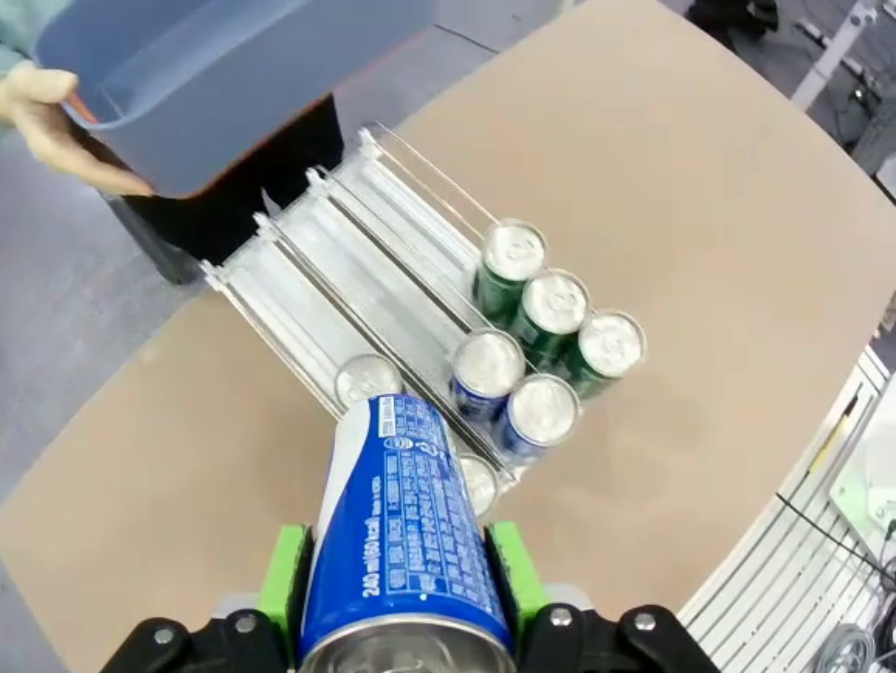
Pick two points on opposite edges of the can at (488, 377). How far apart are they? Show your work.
Physical span ≈ 4.7 cm
Edges: (454, 355), (509, 390)
Apparent span = sqrt((509 - 454)^2 + (390 - 355)^2) = 65 px
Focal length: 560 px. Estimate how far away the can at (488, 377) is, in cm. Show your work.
Distance from the camera = focal length * physical span / apparent span = 560 * 4.7 / 65 = 40.5 cm
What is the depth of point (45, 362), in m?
1.567
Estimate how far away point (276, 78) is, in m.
0.310
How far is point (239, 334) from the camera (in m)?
0.572
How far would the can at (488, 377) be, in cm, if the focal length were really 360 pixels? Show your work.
Distance from the camera = focal length * physical span / apparent span = 360 * 4.7 / 65 = 26.0 cm
